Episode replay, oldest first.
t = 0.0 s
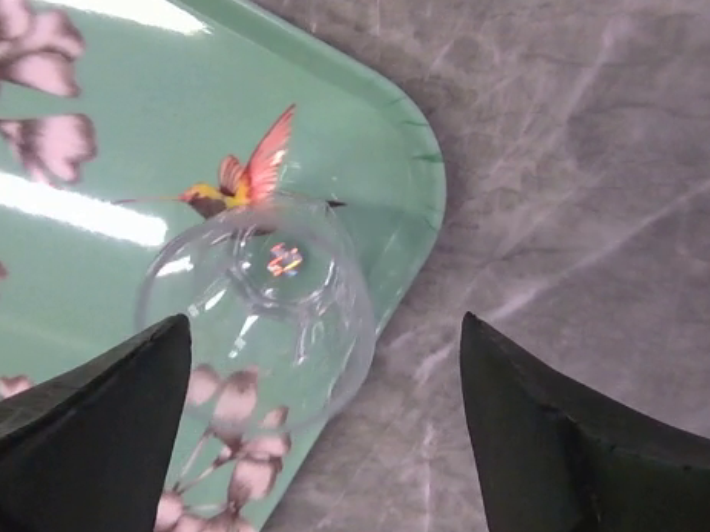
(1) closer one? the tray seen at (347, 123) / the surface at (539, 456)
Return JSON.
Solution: {"result": "surface at (539, 456)"}
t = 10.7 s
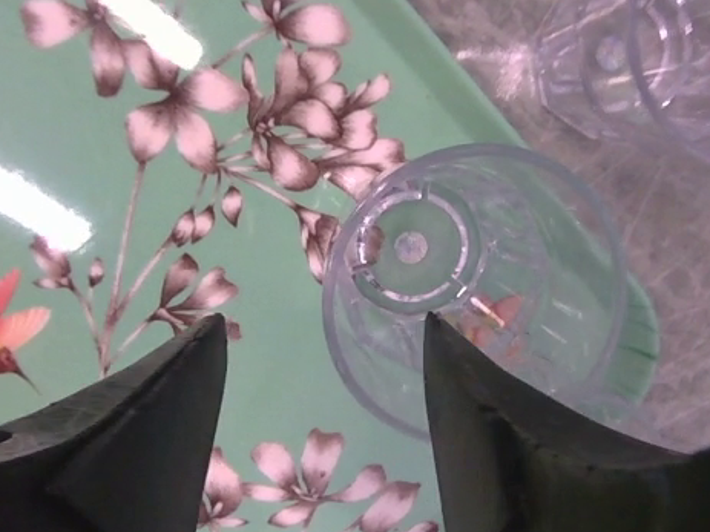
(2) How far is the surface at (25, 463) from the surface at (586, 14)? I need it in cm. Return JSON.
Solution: {"result_cm": 25.0}
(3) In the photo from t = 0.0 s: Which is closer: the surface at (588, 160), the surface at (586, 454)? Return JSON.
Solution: {"result": "surface at (586, 454)"}
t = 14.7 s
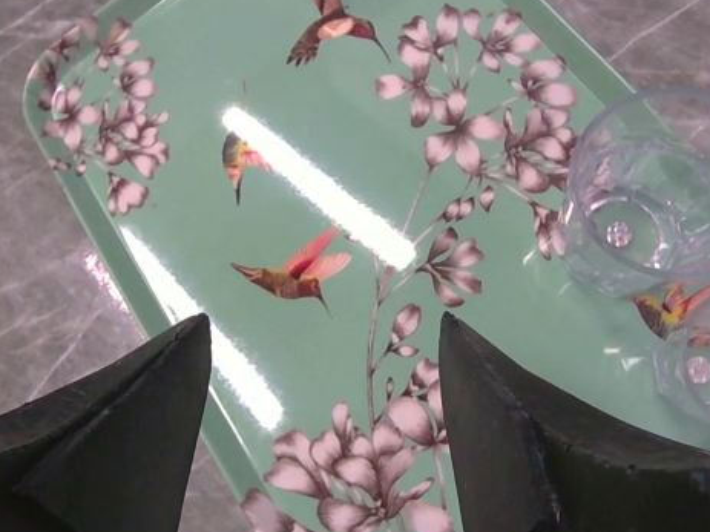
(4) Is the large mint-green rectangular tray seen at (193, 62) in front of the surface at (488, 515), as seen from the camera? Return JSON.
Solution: {"result": false}
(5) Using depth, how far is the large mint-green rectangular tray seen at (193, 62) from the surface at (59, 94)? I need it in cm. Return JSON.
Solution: {"result_cm": 10.3}
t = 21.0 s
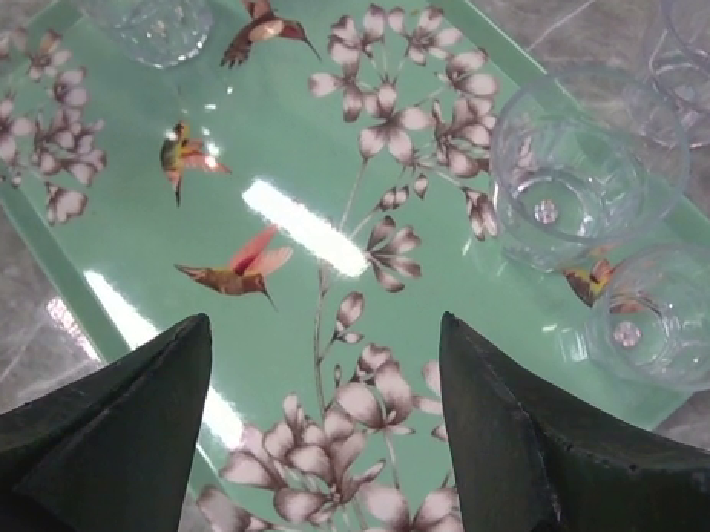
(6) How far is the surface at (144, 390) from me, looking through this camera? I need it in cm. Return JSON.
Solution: {"result_cm": 10.0}
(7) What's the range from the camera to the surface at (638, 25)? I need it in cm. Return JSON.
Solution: {"result_cm": 37.3}
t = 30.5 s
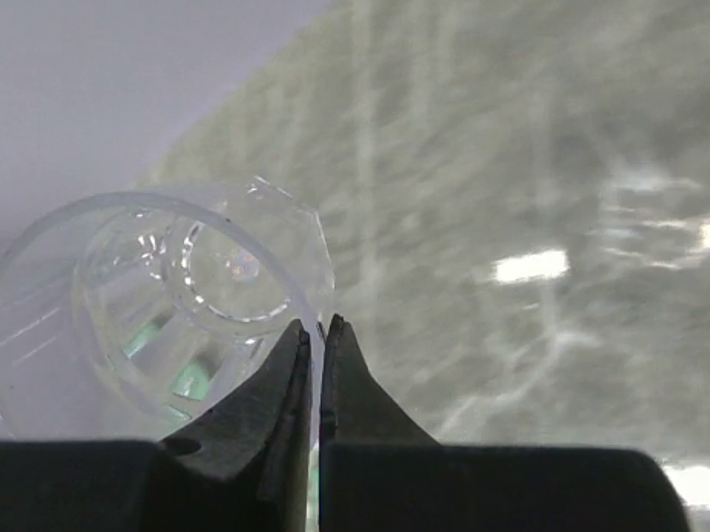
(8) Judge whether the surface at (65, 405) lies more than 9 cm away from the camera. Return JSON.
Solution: {"result": true}
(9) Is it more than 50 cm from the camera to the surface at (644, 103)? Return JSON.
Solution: {"result": false}
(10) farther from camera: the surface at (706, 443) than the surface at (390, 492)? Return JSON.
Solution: {"result": true}
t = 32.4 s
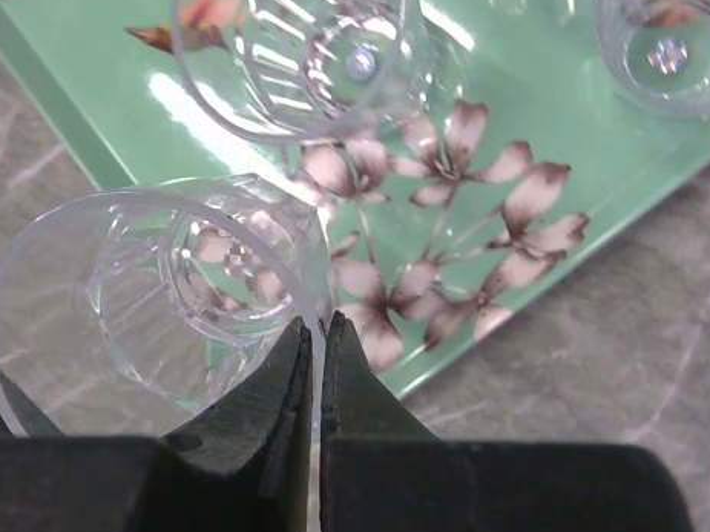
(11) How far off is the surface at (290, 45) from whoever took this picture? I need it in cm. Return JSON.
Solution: {"result_cm": 28.5}
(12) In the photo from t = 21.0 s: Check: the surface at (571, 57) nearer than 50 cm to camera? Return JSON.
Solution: {"result": true}
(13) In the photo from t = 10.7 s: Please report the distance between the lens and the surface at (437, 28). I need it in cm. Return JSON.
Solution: {"result_cm": 23.5}
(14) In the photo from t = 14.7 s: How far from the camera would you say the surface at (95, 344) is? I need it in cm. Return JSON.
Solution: {"result_cm": 37.7}
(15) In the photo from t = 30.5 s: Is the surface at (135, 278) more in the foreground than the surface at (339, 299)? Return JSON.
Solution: {"result": true}
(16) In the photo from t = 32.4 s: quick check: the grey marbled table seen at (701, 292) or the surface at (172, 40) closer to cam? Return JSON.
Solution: {"result": "grey marbled table seen at (701, 292)"}
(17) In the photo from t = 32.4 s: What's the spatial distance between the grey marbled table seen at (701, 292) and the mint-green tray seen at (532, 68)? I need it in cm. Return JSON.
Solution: {"result_cm": 11.4}
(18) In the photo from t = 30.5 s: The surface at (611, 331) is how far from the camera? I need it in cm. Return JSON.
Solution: {"result_cm": 22.4}
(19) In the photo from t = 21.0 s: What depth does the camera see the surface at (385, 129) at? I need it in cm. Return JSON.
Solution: {"result_cm": 37.1}
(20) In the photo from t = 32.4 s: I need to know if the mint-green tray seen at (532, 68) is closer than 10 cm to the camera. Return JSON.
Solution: {"result": false}
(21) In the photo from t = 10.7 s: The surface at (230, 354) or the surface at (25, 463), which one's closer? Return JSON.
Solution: {"result": "surface at (25, 463)"}
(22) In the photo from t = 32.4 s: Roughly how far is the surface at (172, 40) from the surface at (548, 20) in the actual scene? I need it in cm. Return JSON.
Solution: {"result_cm": 18.6}
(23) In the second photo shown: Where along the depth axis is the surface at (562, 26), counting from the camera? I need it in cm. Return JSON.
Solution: {"result_cm": 24.0}
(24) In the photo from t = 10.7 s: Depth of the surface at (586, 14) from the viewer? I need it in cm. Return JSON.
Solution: {"result_cm": 23.9}
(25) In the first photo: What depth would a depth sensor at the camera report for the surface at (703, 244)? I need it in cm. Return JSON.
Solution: {"result_cm": 22.3}
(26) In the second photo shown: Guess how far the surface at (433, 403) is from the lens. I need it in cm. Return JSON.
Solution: {"result_cm": 13.0}
